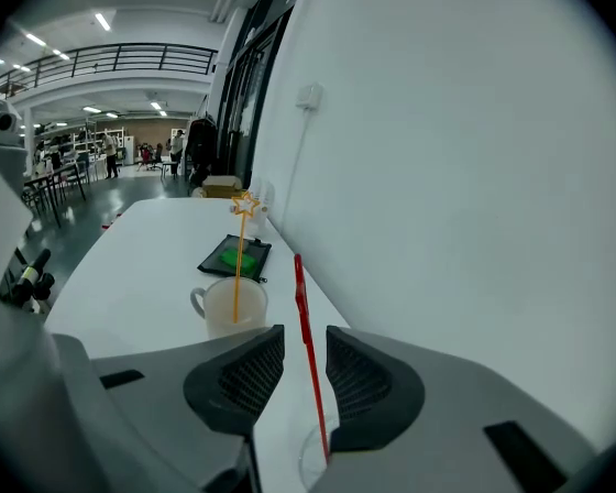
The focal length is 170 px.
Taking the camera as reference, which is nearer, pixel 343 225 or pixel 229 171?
pixel 343 225

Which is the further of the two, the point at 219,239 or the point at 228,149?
the point at 228,149

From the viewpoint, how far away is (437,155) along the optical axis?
24.8 cm

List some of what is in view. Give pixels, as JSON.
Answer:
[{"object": "red star stick", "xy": [306, 332]}]

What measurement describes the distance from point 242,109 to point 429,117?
2.553 meters

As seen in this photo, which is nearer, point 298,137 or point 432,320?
point 432,320

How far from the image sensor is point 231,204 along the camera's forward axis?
74.6 cm

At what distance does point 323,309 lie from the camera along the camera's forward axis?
1.145ft

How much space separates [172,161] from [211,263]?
18.178 ft

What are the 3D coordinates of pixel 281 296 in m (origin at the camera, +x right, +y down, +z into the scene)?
(-0.057, 0.107, 0.346)

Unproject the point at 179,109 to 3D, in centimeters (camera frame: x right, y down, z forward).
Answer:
(-385.1, -414.3, 337.3)

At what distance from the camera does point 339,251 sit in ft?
1.553

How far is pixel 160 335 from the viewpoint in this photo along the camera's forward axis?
19.0 centimetres

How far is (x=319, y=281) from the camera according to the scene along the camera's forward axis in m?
0.545

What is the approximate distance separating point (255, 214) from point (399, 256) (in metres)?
0.412

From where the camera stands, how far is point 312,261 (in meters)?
0.567

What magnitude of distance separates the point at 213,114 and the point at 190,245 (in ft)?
13.903

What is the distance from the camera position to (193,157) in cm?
246.9
